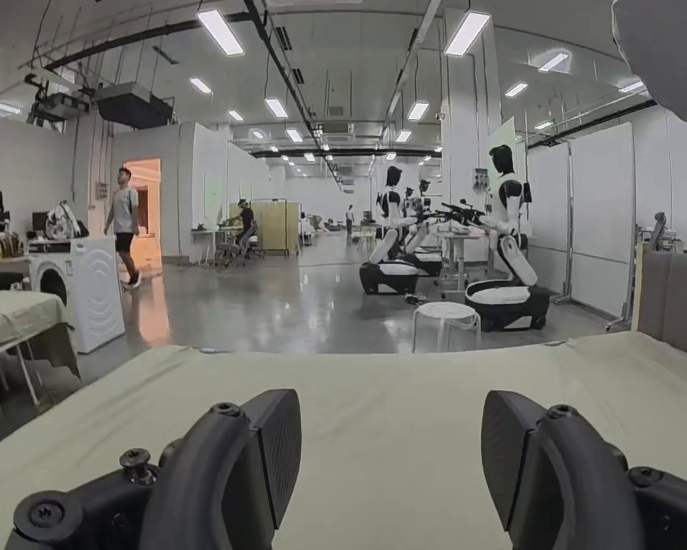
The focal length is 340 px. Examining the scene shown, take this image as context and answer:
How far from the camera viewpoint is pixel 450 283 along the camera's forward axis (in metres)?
4.71

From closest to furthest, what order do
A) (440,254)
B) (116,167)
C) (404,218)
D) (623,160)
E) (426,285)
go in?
(623,160) → (404,218) → (426,285) → (440,254) → (116,167)

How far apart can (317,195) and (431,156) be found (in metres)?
3.07

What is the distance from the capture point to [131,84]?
4902mm

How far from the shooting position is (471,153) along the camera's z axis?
5789mm

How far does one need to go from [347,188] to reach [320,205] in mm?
787

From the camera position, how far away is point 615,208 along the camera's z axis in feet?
7.48

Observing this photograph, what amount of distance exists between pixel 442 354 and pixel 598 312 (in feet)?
8.45

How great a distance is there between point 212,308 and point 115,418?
10.455ft

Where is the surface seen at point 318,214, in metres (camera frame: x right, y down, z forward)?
(-0.646, -1.485, 8.240)

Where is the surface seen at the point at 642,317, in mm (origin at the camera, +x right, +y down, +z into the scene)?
(1222, 206, 1012)

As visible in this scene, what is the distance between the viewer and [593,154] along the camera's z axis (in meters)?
2.51

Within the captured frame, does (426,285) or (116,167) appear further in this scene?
(116,167)

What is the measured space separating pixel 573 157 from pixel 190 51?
834.4 centimetres

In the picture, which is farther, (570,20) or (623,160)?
(570,20)

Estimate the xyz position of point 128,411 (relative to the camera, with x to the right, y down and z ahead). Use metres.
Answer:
(-0.567, 0.360, 0.729)

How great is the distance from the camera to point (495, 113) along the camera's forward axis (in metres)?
5.58

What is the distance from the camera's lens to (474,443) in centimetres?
62.1

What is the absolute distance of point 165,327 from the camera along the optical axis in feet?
9.66

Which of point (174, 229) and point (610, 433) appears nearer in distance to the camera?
point (610, 433)

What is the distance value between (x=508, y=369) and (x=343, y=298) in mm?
3223

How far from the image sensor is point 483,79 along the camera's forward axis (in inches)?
215.37

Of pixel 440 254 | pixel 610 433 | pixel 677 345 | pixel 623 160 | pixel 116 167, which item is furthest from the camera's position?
pixel 116 167
